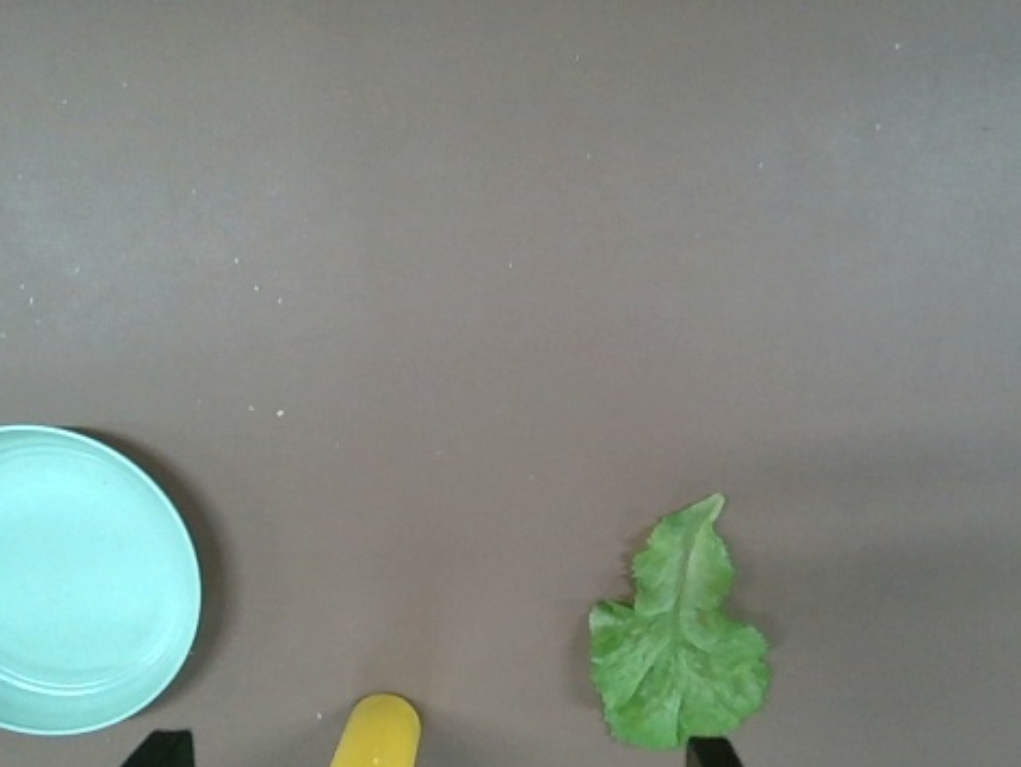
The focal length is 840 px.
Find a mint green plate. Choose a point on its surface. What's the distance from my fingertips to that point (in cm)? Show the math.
Where the fingertips would meet: pixel (449, 755), depth ≈ 16.4 cm
Mint green plate: pixel (35, 564), depth ≈ 52.8 cm
Forward = object depth - fingertip depth = 52.8 - 16.4 = 36.4 cm
Right of the fingertips ≈ -28.7 cm
Down from the fingertips ≈ 1.3 cm
Total distance = √(forward² + right² + down²) = √(36.4² + (-28.7)² + 1.3²) = 46.4 cm
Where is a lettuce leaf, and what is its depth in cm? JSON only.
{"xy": [678, 673], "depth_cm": 53.7}
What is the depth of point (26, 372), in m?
0.514
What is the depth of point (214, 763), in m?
0.558
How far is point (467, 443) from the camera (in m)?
0.523
